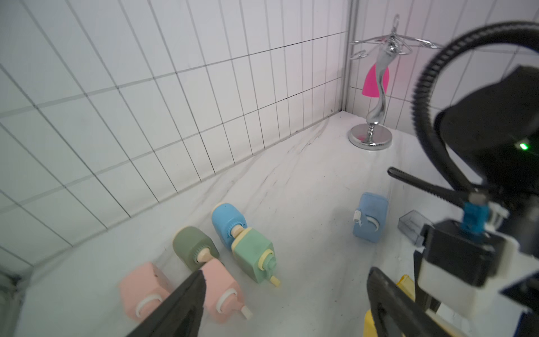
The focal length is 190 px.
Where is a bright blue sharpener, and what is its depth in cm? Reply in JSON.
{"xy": [371, 211], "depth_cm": 37.0}
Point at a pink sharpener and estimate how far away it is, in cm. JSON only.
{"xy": [144, 287], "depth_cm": 30.4}
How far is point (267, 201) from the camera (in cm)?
51.4
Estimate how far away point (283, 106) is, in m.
0.729
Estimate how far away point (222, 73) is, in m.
0.547
